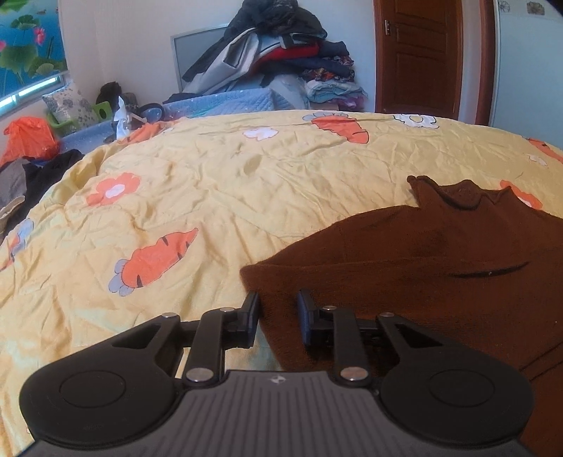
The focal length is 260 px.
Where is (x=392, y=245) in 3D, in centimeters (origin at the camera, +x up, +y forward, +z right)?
(-0.9, 19.5, 9.0)

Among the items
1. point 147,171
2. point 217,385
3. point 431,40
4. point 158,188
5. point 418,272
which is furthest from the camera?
point 431,40

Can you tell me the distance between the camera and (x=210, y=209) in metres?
0.267

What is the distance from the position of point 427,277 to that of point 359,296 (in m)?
0.052

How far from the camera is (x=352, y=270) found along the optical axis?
0.171 m

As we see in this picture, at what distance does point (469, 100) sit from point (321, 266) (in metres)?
2.687

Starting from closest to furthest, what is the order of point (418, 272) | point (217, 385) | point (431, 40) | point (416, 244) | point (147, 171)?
point (217, 385), point (418, 272), point (416, 244), point (147, 171), point (431, 40)

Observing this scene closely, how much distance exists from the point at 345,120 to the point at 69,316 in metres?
0.523

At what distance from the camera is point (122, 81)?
2.009 metres

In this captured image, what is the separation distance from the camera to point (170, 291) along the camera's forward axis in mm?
189

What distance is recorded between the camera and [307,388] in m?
0.055

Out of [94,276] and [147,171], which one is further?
[147,171]

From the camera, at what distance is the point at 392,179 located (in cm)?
29.0

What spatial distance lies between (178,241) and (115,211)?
130 mm

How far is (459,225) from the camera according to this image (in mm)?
207

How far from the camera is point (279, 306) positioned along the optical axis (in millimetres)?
158

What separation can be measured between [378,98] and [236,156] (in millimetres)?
2219

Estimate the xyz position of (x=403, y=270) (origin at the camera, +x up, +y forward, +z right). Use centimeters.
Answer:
(-2.5, 16.5, 8.6)

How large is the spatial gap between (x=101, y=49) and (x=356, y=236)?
3066mm

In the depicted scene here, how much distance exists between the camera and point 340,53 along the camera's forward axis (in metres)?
1.635

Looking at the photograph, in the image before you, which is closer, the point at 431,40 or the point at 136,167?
the point at 136,167

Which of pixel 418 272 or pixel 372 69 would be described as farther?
pixel 372 69

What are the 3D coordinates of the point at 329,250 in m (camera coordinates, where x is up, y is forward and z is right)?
(-0.013, 0.200, 0.040)
